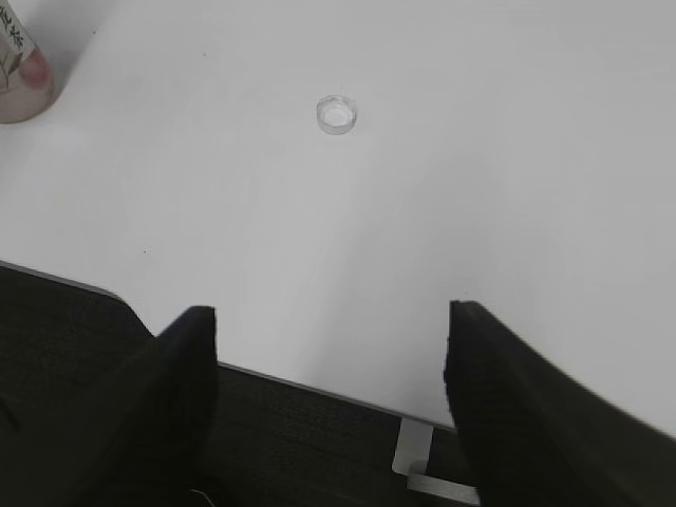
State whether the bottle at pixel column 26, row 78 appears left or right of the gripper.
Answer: Left
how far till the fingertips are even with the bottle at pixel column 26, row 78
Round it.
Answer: 12 in
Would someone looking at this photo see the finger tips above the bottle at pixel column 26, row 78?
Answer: No
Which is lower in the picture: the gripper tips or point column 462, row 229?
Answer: The gripper tips
